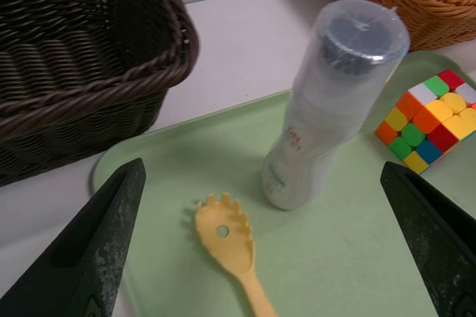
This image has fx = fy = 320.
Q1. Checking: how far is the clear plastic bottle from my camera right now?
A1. Around 4.8 inches.

